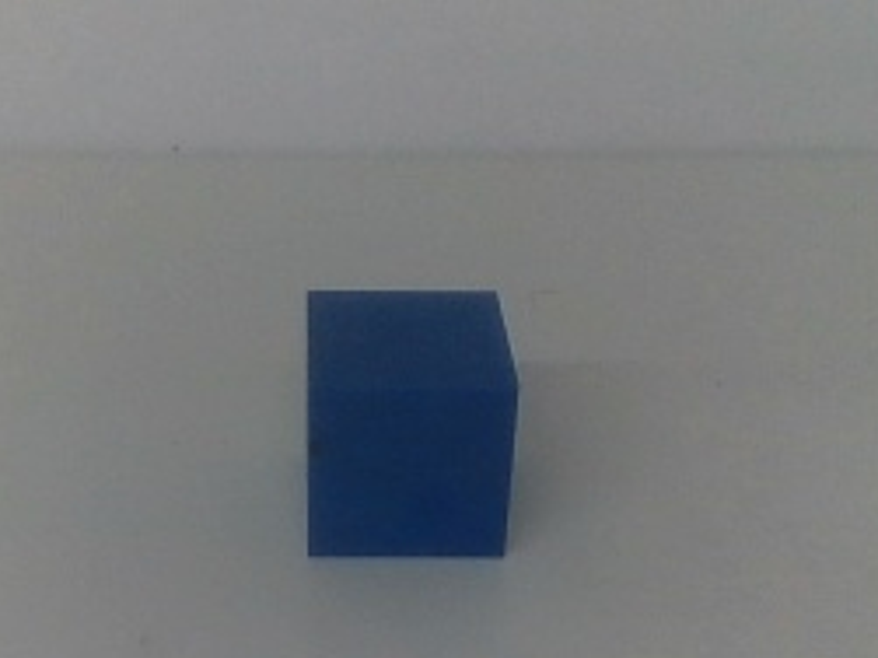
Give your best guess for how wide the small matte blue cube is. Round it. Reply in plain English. The span of the small matte blue cube from edge to edge is 5 cm.
